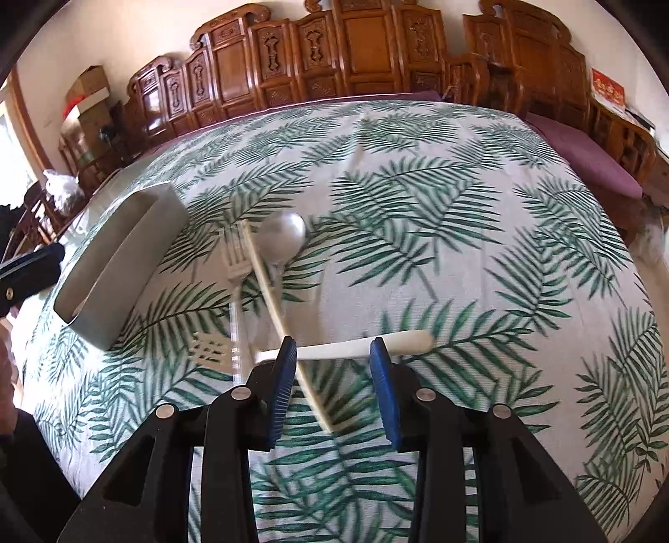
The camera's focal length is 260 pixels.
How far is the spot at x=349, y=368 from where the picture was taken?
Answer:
147 mm
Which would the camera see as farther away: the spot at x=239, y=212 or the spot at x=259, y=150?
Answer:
The spot at x=259, y=150
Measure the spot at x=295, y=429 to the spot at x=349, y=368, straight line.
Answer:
49 mm
